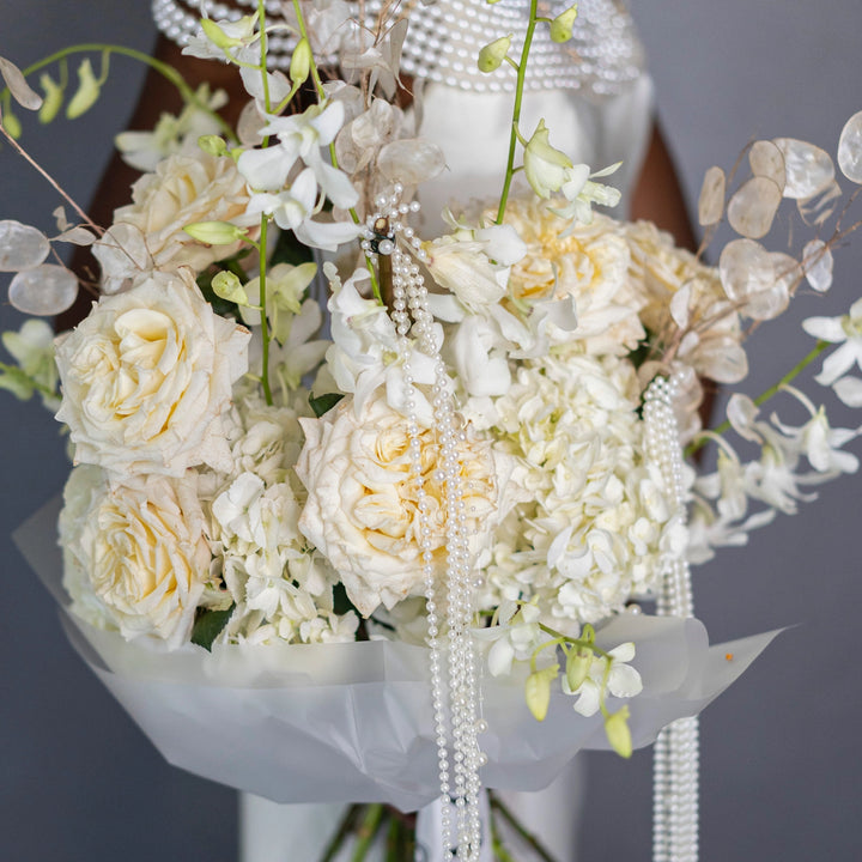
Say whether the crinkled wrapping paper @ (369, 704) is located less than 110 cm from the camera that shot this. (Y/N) Y
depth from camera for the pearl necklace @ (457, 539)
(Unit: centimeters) 71.2 cm
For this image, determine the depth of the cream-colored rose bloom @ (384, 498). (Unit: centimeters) 70.6 cm
